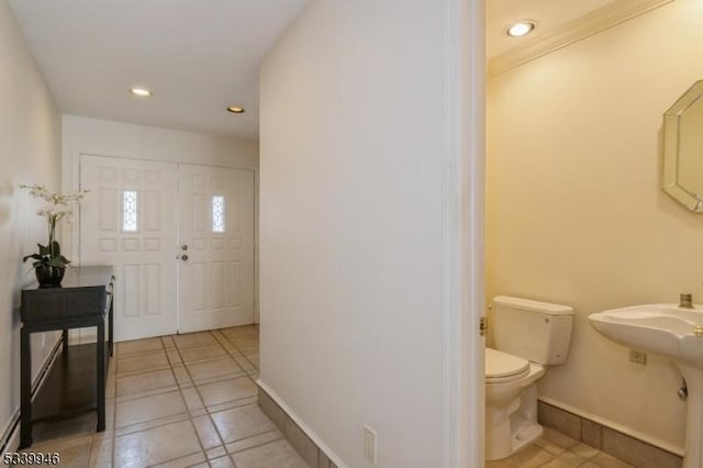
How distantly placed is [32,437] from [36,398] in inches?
17.2

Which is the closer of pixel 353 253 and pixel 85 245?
pixel 353 253

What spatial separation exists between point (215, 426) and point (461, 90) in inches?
89.1

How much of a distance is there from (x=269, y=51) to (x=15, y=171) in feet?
5.30

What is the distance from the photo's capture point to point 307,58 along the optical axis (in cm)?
191

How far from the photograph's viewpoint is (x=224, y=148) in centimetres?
450

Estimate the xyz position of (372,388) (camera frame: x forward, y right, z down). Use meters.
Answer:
(1.43, 0.08, 0.60)

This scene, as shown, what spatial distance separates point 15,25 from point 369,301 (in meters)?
2.46

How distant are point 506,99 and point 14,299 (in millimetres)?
3208

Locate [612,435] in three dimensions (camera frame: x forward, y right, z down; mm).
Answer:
(1934, 1378, 1065)

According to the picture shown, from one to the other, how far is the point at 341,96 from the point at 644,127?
1.54m

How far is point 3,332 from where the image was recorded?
6.07ft

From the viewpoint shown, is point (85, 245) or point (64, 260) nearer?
point (64, 260)

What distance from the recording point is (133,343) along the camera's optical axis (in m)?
3.86

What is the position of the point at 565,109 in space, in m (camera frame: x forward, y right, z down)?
(2.14, 1.25, -0.73)

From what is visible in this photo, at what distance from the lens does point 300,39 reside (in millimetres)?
1974

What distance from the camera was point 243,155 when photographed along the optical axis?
15.1 ft

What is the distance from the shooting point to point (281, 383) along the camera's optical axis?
221cm

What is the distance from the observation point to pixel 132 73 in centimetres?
267

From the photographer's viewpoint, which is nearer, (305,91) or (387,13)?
(387,13)

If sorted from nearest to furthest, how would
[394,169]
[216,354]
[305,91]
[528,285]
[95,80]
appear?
[394,169] → [305,91] → [528,285] → [95,80] → [216,354]

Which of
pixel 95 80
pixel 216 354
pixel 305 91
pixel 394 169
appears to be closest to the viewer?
pixel 394 169

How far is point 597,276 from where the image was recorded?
2.02 m
